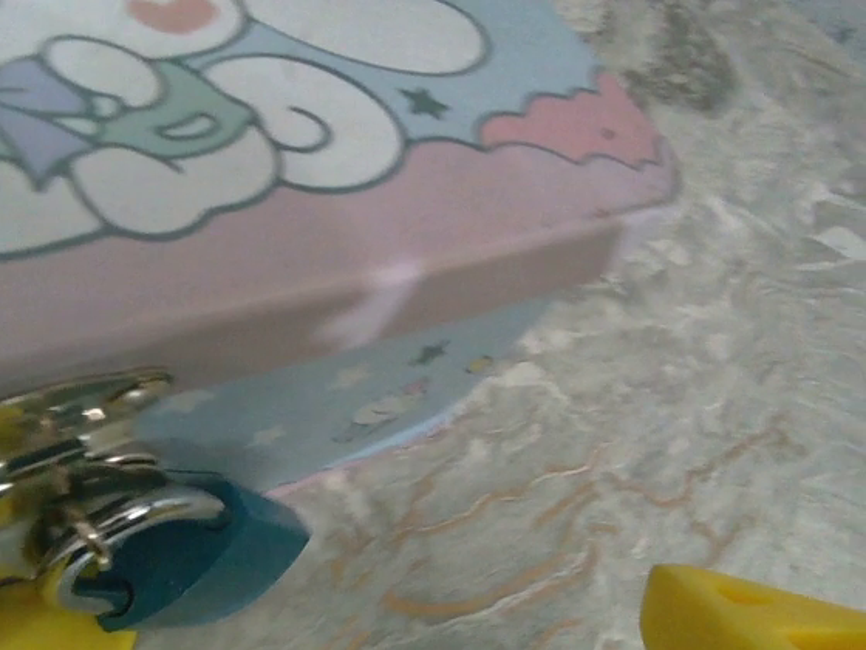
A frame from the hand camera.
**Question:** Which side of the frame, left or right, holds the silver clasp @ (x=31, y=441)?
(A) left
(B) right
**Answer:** A

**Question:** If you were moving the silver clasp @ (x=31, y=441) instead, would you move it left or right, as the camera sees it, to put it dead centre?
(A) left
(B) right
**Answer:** B

